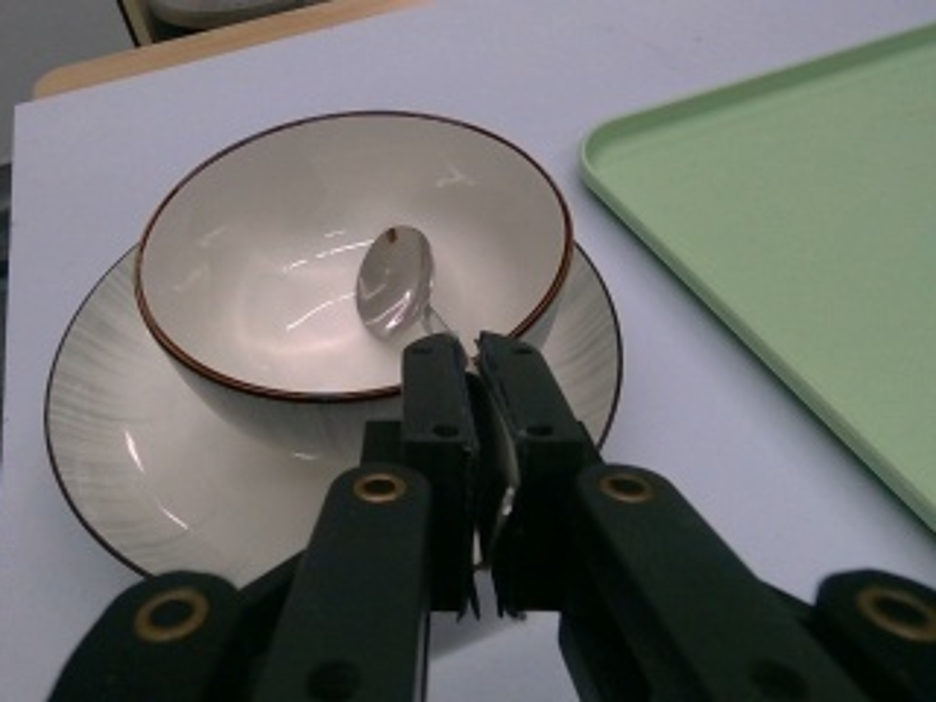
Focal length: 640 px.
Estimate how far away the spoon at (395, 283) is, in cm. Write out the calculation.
Actual span ≈ 2.5 cm
Edges: (356, 292), (431, 275)
Apparent span = sqrt((431 - 356)^2 + (292 - 275)^2) = 77 px
Depth = focal length * actual span / apparent span = 640 * 2.5 / 77 = 20.8 cm
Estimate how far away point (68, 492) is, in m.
0.17
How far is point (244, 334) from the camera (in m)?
0.20
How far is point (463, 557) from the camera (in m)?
0.08
